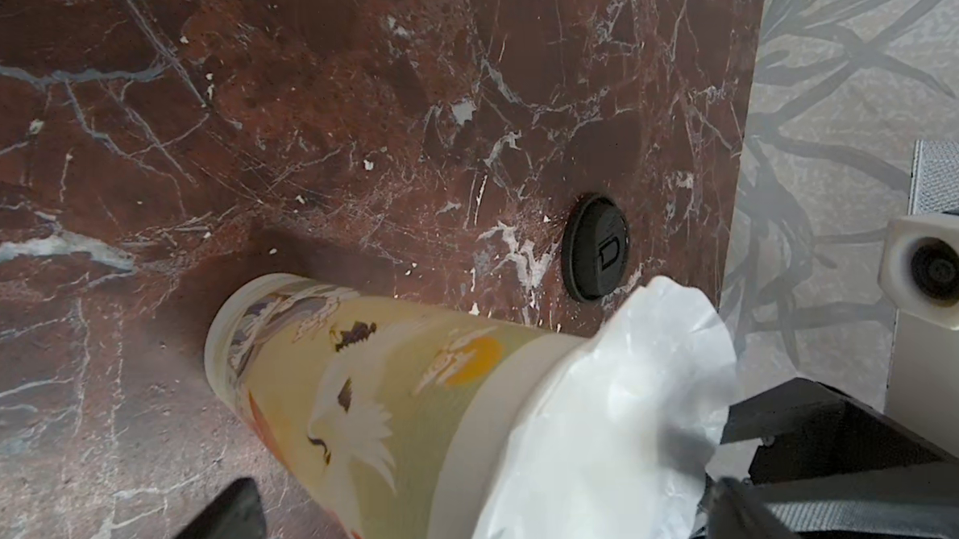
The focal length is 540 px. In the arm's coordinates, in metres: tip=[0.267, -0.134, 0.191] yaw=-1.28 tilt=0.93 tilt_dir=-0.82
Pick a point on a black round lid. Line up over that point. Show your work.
Black round lid: at (595, 244)
Going straight down, the gripper lands at: (129, 304)
Gap right in the image ≈ 0.318 m
Gap up in the image ≈ -0.022 m, ignoring height (the point only appears above the landing spot because of the viewpoint)
Image right, in the arm's axes = (cos(yaw), sin(yaw)) = (cos(-1.28), sin(-1.28)) = (0.287, -0.958)
Image up, in the arm's axes = (-sin(yaw), cos(yaw)) = (0.958, 0.287)
Move = gap right × image right + gap up × image up = 0.318 × (0.287, -0.958) + (-0.022) × (0.958, 0.287) = (0.070, -0.311) m
New position = tip + move = (0.267, -0.134) + (0.070, -0.311) = (0.337, -0.445) m
Distance to move = √(0.070² + (-0.311)²) = 0.319 m
Lined up before moving (within 0.02 m)? 0.319 ≥ 0.02, so no
